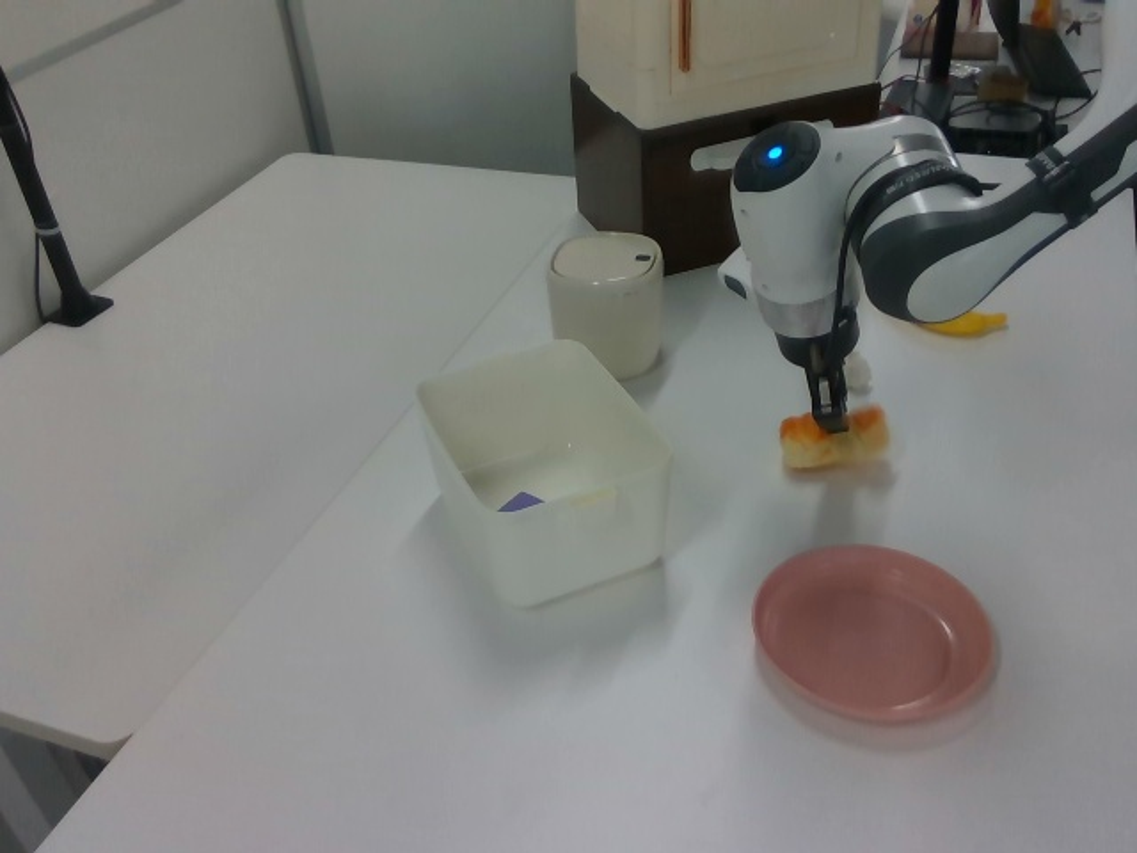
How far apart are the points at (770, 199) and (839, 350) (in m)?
0.20
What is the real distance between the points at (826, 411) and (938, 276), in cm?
23.9
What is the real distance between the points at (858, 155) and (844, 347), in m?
0.20
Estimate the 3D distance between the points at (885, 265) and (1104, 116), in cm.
17.3
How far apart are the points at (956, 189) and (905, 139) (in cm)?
6.3
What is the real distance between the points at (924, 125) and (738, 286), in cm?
21.4
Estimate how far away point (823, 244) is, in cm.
86.1
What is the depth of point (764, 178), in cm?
82.4
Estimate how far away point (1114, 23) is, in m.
0.76
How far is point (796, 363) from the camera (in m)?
1.00
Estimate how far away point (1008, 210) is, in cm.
76.6
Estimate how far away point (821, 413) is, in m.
1.00
